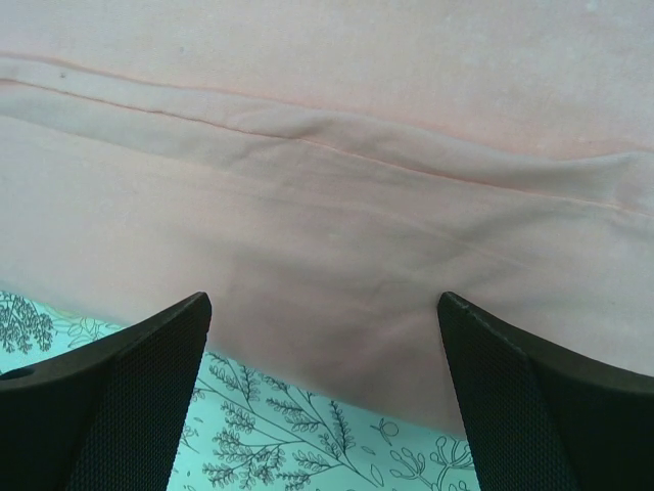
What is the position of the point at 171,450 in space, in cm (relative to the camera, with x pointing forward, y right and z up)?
(11.2, -4.4, -5.6)

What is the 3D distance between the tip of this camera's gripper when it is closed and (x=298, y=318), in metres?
0.023

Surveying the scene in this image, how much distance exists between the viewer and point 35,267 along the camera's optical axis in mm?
200

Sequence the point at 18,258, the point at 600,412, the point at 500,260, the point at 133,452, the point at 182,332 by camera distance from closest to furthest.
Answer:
the point at 600,412 < the point at 133,452 < the point at 182,332 < the point at 500,260 < the point at 18,258

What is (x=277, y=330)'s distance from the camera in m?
0.172

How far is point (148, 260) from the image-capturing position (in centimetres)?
18.1

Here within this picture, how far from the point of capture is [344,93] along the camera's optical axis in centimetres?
14.3

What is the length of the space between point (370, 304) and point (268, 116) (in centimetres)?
8.2

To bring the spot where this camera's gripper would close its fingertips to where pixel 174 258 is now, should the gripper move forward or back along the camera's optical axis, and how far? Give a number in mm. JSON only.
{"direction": "forward", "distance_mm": 28}

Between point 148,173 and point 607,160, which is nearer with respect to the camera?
point 607,160

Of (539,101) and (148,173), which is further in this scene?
(148,173)

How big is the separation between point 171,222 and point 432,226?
0.110 metres

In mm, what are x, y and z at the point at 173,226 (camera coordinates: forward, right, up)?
(174, -67, 10)

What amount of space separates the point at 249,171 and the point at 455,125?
7.9 centimetres

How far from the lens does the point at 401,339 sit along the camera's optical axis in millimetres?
157

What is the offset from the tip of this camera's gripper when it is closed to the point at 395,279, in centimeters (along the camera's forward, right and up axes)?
(0.2, 2.7, 0.8)

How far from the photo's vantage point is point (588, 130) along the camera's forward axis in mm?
127

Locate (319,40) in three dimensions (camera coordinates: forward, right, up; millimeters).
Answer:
(141, -3, 74)

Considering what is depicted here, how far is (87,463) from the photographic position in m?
0.074

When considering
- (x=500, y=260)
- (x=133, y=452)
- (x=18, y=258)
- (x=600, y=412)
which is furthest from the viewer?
(x=18, y=258)

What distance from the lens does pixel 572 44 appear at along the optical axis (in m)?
0.123

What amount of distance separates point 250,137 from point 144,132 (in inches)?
1.93

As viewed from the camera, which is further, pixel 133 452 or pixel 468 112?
pixel 468 112

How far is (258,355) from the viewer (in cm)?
17.8

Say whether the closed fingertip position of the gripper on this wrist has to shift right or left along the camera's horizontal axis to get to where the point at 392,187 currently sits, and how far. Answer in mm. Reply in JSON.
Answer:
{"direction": "right", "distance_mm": 25}

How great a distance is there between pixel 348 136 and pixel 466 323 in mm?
76

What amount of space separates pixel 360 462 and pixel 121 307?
133 millimetres
